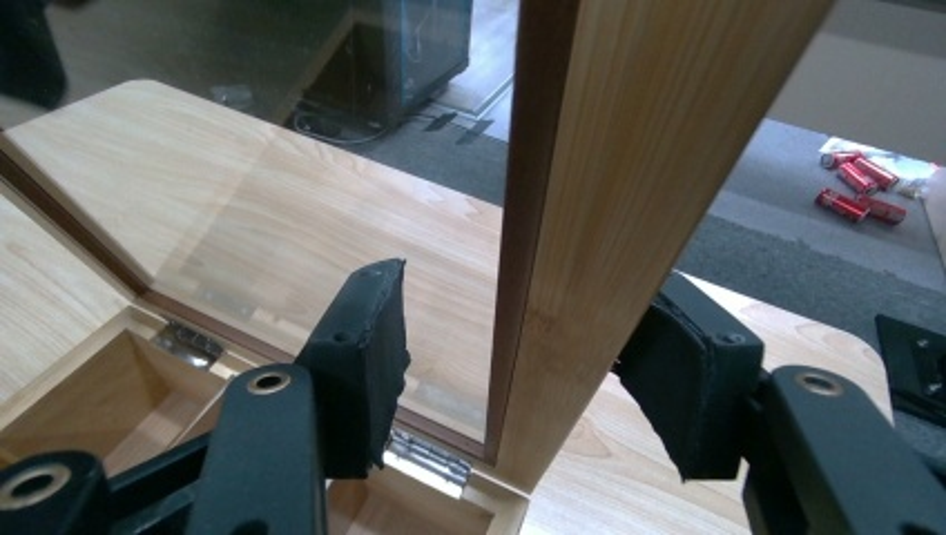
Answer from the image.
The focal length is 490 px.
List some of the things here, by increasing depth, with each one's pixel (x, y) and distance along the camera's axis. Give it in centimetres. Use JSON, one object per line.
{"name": "black metal bracket", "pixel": [913, 357], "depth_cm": 119.1}
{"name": "red soda can", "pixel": [844, 206], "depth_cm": 160.8}
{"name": "red soda can", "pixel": [886, 212], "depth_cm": 161.1}
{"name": "red soda can", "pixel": [882, 177], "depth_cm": 173.9}
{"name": "red soda can", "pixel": [848, 172], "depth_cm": 176.3}
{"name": "red soda can", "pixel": [833, 161], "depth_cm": 183.5}

